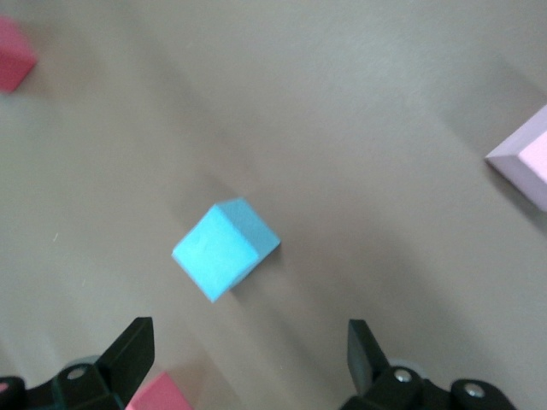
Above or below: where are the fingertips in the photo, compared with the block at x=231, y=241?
below
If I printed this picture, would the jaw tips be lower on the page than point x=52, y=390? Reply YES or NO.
NO
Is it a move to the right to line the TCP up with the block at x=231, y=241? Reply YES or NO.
NO
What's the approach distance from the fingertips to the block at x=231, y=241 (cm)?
11.3
